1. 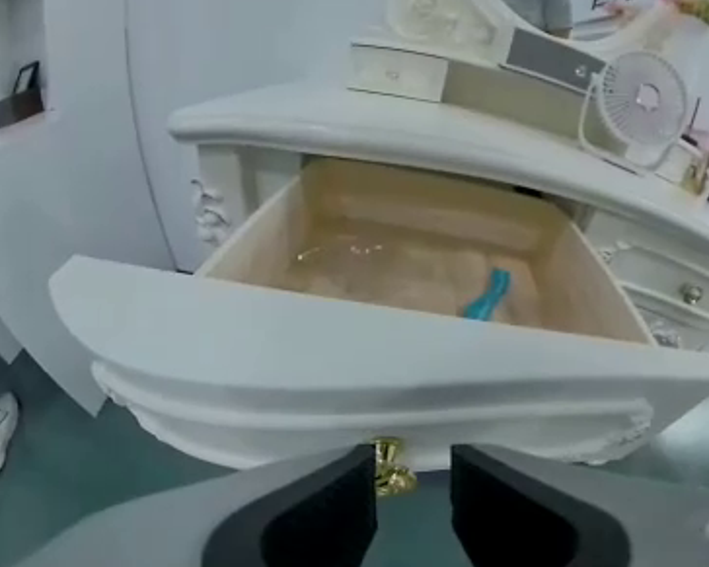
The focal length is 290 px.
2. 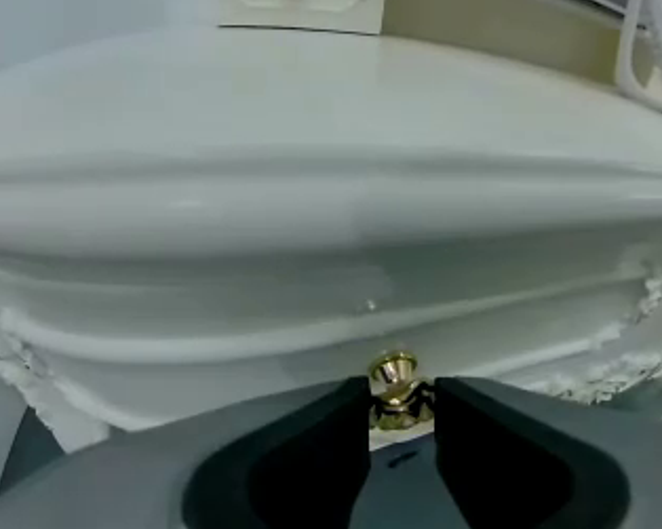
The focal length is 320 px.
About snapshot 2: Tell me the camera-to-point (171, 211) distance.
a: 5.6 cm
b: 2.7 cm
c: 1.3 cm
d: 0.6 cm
a

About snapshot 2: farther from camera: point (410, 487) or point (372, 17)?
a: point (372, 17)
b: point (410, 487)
b

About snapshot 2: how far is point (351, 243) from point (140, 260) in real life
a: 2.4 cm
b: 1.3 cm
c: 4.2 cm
c

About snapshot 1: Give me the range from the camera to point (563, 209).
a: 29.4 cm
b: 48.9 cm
a

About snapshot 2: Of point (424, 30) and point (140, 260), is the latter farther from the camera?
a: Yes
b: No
b

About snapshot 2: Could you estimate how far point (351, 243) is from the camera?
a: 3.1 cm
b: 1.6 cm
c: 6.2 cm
c

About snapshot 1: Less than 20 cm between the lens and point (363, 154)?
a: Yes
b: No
b

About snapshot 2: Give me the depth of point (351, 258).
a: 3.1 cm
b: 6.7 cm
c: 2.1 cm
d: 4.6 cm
b

